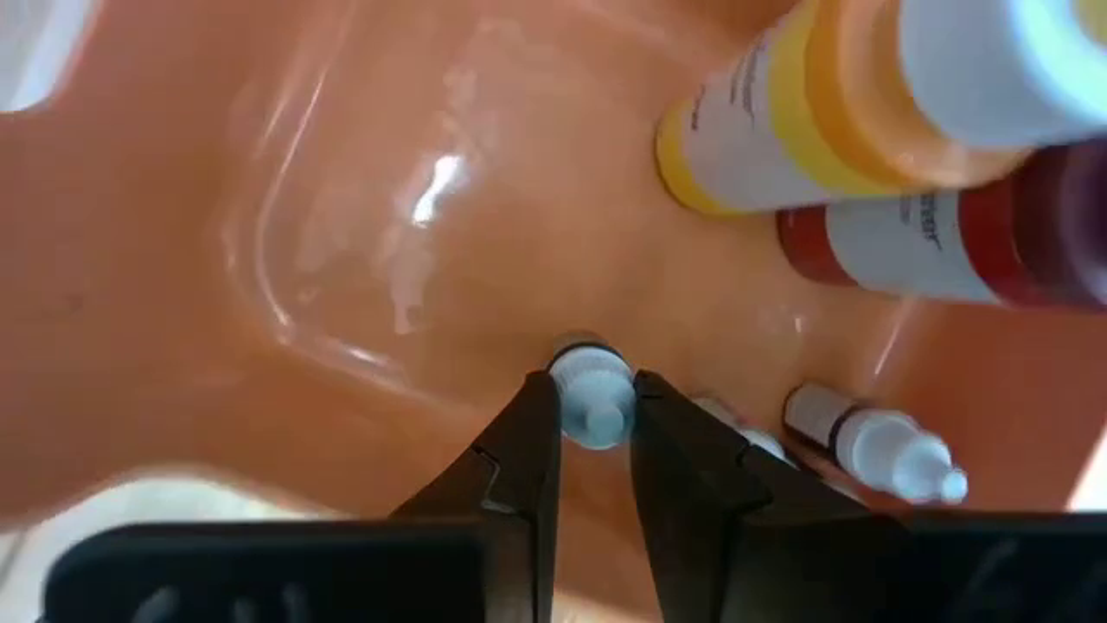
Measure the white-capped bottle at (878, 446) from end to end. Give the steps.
True size: about 4.6 cm
Edge pixels: (786, 413), (966, 479)
Size in pixels = sqrt((966 - 786)^2 + (479 - 413)^2) = 192 px
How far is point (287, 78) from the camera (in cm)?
13.1
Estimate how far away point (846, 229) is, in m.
0.124
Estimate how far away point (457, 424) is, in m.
0.146
